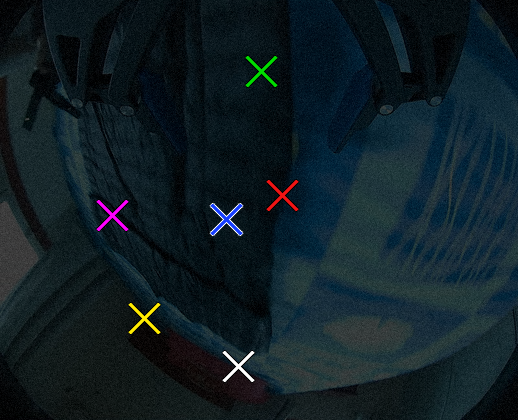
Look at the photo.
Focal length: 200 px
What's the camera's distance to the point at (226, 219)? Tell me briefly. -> Approximately 19.0 cm.
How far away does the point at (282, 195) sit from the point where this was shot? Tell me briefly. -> Maybe 17.6 cm.
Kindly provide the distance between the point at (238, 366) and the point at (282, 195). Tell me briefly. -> Roughly 131.7 cm in a straight line.
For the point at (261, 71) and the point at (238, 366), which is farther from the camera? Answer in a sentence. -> The point at (238, 366) is the more distant one.
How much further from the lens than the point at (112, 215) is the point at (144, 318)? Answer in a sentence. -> The point at (144, 318) is farther by 110.1 cm.
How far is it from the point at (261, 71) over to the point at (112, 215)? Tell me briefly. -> Straight line: 46.1 cm.
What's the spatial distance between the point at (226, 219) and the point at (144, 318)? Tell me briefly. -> Roughly 203.8 cm in a straight line.
